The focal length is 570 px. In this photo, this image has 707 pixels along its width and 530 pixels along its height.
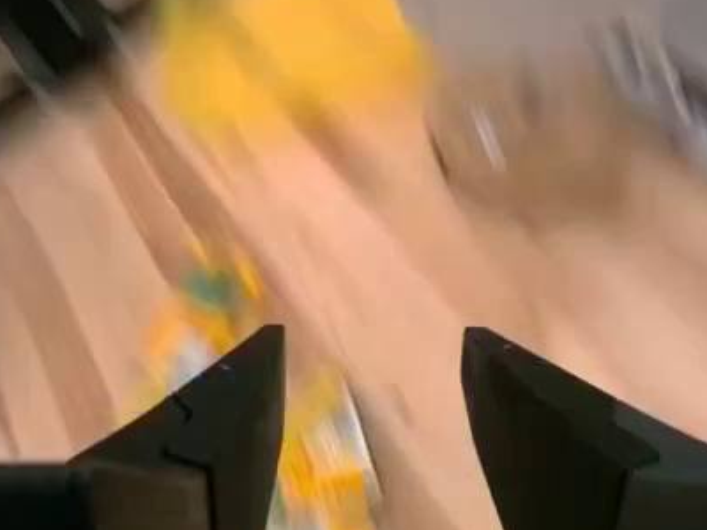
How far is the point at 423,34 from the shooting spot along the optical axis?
310 mm

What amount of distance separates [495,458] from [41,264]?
1.814 feet

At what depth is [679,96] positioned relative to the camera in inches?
16.34

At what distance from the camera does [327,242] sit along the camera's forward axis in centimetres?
47.3

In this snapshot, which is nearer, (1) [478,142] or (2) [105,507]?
(2) [105,507]

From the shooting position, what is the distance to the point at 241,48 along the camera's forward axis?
0.589 m

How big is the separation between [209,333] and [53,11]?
1.341 ft

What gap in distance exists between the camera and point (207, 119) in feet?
1.837

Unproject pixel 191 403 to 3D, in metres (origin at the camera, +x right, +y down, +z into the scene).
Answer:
(-0.021, 0.018, 0.073)

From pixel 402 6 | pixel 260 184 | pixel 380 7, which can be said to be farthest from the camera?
pixel 380 7

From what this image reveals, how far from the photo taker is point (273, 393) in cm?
9.0

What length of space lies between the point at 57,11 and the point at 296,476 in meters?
0.540

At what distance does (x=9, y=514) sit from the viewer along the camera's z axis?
0.112ft

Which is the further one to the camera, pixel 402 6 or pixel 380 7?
pixel 380 7

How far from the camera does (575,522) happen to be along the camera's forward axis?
6.9cm

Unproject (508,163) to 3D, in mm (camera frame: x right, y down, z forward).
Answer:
(113, -75, 424)

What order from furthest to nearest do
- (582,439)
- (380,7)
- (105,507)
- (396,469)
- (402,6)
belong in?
(380,7) → (396,469) → (402,6) → (582,439) → (105,507)

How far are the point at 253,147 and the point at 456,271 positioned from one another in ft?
0.749

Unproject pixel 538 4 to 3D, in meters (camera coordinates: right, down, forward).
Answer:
(0.081, -0.114, 0.252)

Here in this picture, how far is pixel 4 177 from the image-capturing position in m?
0.601

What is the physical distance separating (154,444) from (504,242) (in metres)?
0.400

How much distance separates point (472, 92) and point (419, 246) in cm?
13.0
